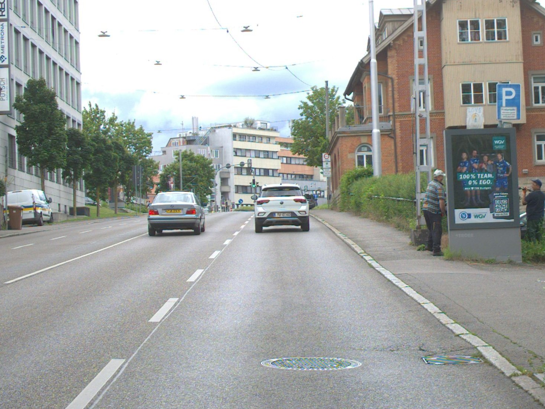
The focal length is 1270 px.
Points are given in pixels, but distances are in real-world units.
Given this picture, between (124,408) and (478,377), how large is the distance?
301 centimetres

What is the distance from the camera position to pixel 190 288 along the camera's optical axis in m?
18.7

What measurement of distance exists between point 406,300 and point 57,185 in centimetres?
6179

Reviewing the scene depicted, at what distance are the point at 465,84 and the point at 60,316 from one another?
58355 millimetres

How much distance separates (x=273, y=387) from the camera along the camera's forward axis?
378 inches

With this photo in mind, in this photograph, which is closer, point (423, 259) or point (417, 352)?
point (417, 352)

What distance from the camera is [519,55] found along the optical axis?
234ft

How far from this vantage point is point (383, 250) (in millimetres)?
28096

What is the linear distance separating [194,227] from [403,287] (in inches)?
825

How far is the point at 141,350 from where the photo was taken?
38.9ft

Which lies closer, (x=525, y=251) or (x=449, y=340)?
(x=449, y=340)

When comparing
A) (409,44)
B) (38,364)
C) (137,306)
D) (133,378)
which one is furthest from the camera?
(409,44)

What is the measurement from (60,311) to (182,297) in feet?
7.10

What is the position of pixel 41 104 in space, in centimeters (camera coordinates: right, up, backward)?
(-1385, 594, -7646)

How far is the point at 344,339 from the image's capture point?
12.6m

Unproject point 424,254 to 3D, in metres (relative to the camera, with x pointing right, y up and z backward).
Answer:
(3.12, -1.02, -26.14)

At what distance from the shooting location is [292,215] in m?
40.2

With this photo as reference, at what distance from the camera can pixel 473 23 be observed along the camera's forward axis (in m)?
77.0

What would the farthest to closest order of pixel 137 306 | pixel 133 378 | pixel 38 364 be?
pixel 137 306 → pixel 38 364 → pixel 133 378

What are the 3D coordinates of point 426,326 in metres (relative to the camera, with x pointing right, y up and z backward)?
(1.67, -1.31, -13.82)

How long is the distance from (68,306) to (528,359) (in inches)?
279

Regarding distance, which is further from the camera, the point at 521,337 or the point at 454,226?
the point at 454,226

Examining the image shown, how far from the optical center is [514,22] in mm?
72770
